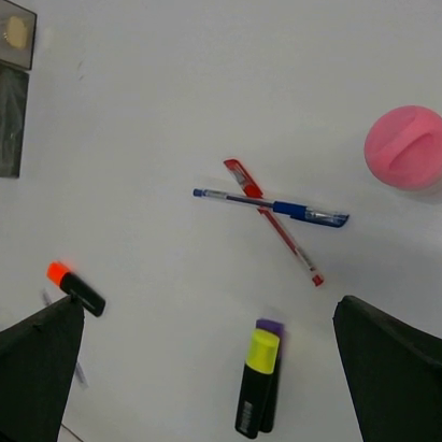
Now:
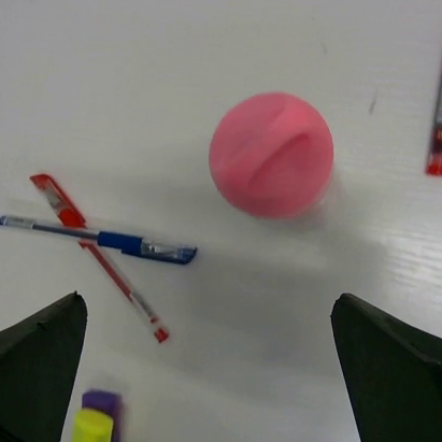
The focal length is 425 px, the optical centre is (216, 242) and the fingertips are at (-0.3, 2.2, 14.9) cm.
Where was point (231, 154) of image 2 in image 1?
[380, 146]
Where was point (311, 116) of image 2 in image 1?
[435, 121]
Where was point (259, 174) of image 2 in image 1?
[396, 161]
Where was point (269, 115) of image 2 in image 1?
[406, 121]
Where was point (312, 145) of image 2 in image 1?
[435, 140]
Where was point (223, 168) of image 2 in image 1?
[373, 155]
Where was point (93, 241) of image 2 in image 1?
[269, 208]
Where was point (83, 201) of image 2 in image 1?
[262, 179]
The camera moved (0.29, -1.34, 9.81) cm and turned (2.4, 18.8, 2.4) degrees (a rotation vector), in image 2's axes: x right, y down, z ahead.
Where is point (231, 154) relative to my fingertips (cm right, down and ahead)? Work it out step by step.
Match in image 1: (380, 146)
Lens distortion: small, but there's too little parallax to triangulate reliably
Depth ≈ 13.2 cm
Right of the camera = (x - centre x) × depth / focal length = (231 - 216) × 13.2 / 425 = 0.5 cm
Down from the camera = (y - centre y) × depth / focal length = (154 - 242) × 13.2 / 425 = -2.7 cm
Offset = (right, down, depth) - fingertips = (0.5, -2.7, 13.2) - (-0.3, 2.2, 14.9) = (0.8, -4.9, -1.7) cm
Between the fingers? no
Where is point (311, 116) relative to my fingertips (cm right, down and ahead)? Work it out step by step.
Match in image 1: (435, 121)
Lens distortion: small
With the camera's turn undone = (435, 121) rotated by (-2.4, -18.8, -2.4) degrees = (274, 146)
Parallax in x = 274 - 311 = -37 px
Pixels from centre = 274 - 216 = 58 px
Depth = (focal length × move right - pixels from centre × move ahead) / parallax = (425 × 0.29 - 58 × 9.81) / (-37) = (123.25 - 568.98) / (-37) = -445.73 / (-37) = 12.0 cm
Right of the camera = (x - centre x) × depth / focal length = (311 - 216) × 12.0 / 425 = 2.7 cm
Down from the camera = (y - centre y) × depth / focal length = (116 - 242) × 12.0 / 425 = -3.6 cm
Offset = (right, down, depth) - fingertips = (2.7, -3.6, 12.0) - (-0.3, 2.2, 14.9) = (3.0, -5.8, -2.9) cm
Between the fingers? no
